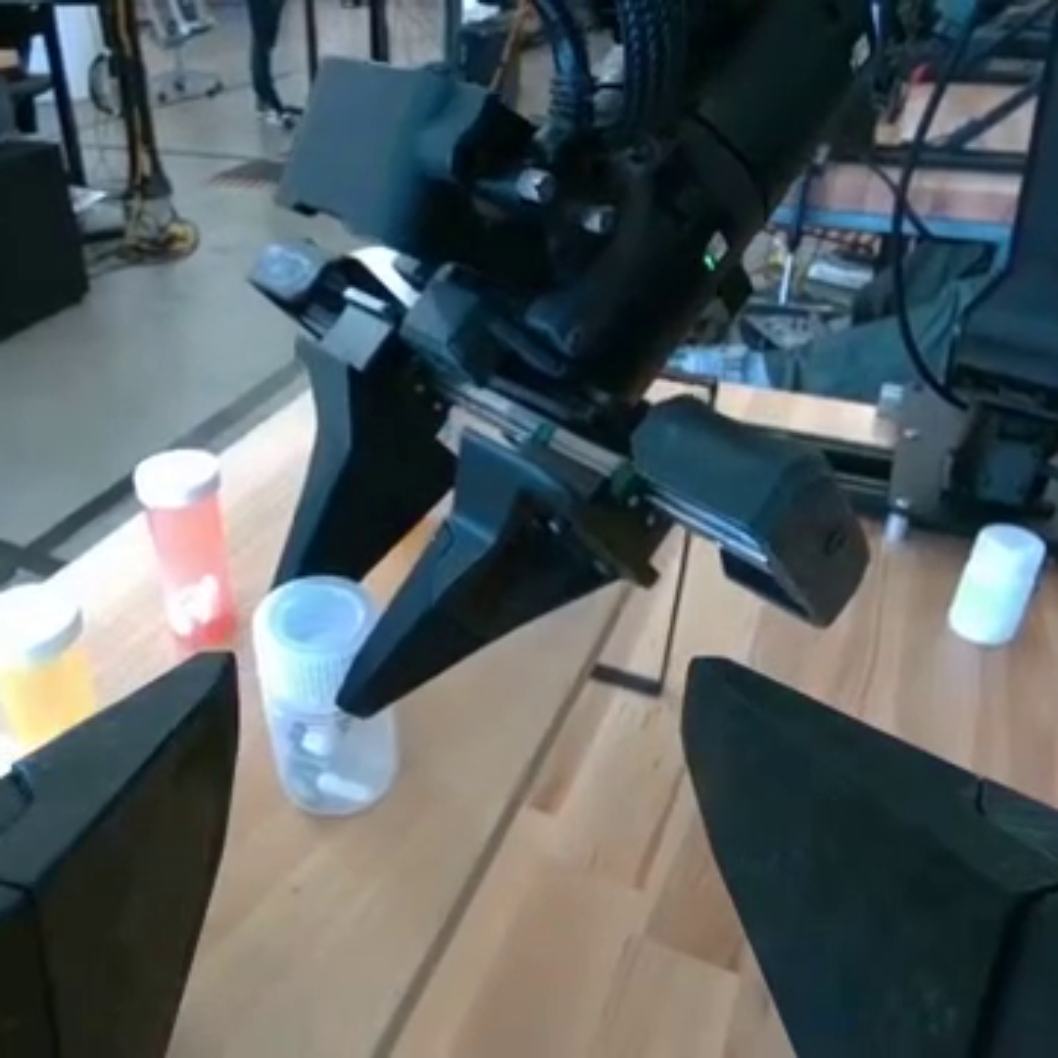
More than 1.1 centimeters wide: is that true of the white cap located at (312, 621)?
Yes.
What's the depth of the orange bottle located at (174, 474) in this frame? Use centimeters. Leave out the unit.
30.4
